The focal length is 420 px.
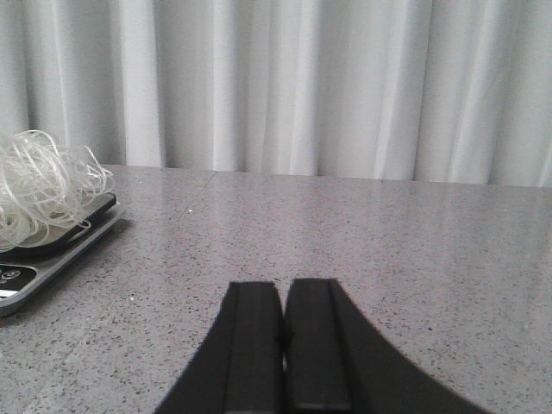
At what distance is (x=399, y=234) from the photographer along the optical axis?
0.48m

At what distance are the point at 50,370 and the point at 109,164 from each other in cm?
55.4

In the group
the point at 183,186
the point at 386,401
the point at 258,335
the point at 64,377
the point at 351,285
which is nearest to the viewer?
the point at 386,401

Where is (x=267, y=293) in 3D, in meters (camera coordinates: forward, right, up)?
(0.101, -0.001, -0.023)

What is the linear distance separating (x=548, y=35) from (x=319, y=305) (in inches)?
28.86

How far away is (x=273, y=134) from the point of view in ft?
2.37

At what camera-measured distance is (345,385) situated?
0.07 m

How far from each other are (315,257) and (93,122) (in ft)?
1.65

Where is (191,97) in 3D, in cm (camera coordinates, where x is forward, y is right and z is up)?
(71.9, -13.8, 16.9)

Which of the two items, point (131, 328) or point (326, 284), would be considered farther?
point (131, 328)

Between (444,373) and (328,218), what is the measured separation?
26.9cm

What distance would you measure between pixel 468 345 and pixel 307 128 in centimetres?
46.4

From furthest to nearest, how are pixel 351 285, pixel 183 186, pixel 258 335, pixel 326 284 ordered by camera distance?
pixel 183 186 > pixel 351 285 > pixel 326 284 > pixel 258 335

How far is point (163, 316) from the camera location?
12.44 inches

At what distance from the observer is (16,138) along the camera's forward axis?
370 mm

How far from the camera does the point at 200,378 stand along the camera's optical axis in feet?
0.24

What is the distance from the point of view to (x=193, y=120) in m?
0.73

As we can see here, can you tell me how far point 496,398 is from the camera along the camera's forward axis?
9.94 inches

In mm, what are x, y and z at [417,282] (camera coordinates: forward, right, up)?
(380, 128, -76)

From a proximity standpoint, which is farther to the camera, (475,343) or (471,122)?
(471,122)

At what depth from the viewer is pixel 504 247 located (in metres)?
0.46

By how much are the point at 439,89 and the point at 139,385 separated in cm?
62.0
